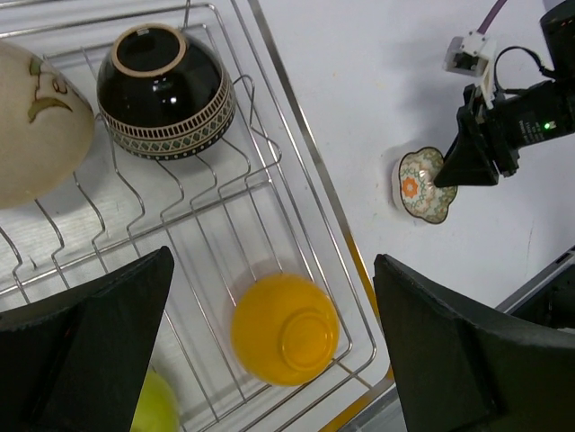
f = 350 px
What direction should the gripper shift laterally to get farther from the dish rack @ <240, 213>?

right

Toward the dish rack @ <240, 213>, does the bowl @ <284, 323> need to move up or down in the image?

up

